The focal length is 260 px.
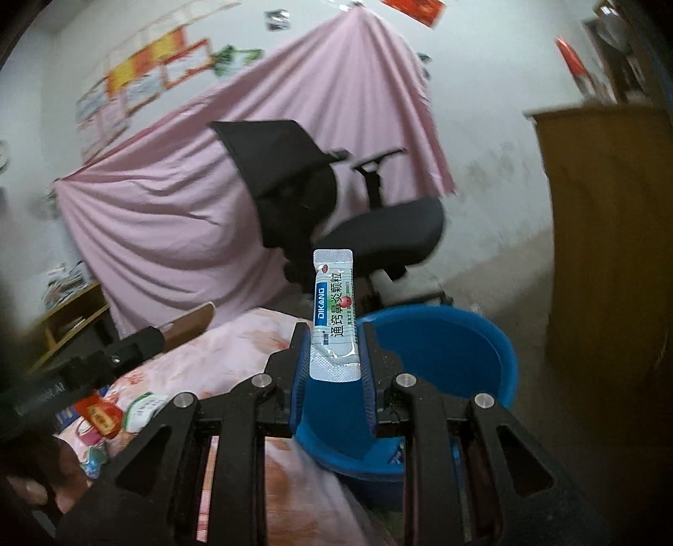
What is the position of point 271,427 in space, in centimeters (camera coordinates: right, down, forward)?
(-1.7, 4.5, 6.0)

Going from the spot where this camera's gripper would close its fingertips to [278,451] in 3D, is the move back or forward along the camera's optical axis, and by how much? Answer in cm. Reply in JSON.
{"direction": "forward", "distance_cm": 4.5}

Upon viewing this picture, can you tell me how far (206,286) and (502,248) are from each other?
1592 mm

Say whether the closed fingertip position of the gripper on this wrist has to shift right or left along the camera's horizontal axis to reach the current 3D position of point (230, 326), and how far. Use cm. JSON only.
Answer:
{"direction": "left", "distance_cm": 15.0}

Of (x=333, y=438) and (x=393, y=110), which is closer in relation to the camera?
(x=333, y=438)

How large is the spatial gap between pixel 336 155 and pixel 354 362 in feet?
1.264

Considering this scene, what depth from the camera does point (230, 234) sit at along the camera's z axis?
3.323ft

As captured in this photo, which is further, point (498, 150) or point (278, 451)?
point (498, 150)

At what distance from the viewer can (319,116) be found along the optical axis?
0.949m

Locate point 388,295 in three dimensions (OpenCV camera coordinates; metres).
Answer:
(0.271, 0.130, 1.208)

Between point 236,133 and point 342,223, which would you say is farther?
point 342,223

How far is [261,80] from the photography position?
0.859 metres

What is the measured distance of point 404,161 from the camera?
3.411ft

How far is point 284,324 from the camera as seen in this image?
388 millimetres

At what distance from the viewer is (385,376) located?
80 mm

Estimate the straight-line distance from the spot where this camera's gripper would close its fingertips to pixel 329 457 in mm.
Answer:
133

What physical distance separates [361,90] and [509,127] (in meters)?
0.908

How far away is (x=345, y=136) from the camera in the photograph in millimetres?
993

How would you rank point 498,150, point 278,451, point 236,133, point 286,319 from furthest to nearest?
point 498,150 → point 236,133 → point 286,319 → point 278,451

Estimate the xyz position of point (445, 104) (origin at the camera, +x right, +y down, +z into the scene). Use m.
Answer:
(0.566, -0.815, 1.013)

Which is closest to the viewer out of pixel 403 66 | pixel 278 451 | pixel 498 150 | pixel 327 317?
pixel 327 317

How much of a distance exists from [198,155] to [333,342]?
3.626ft

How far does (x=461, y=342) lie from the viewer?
1.039 ft

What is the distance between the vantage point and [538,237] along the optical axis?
126.6 centimetres

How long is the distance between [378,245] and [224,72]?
1085 mm

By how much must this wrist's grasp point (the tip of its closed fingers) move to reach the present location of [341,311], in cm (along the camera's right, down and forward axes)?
(0.4, -1.4, 0.2)

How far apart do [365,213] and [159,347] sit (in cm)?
81.7
